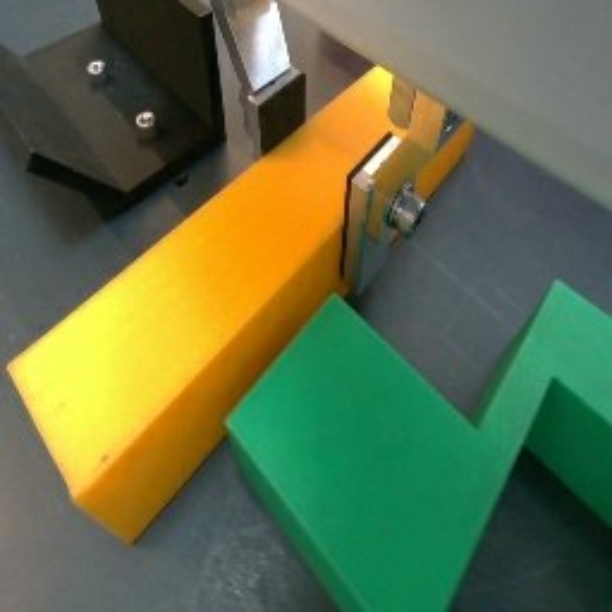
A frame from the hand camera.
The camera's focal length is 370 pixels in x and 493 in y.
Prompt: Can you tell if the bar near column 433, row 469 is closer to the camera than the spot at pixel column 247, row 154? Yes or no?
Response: yes

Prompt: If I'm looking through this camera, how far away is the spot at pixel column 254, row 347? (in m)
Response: 0.112 meters

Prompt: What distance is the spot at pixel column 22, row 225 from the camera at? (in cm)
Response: 16.7 centimeters

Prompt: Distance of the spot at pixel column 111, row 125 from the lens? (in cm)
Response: 18.9 centimeters

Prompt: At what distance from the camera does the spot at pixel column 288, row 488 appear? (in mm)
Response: 90 millimeters

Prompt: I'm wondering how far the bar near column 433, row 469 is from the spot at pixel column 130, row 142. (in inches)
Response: 6.8 inches

